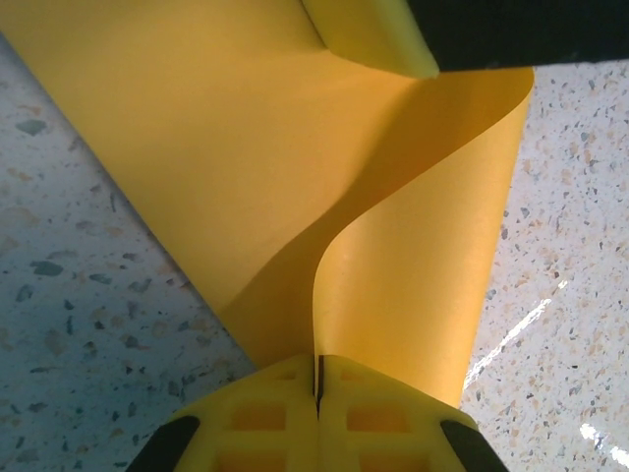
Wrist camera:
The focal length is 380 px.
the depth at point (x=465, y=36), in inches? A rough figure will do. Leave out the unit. 2
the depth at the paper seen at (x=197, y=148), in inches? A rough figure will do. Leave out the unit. 3
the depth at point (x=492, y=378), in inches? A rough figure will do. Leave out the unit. 5
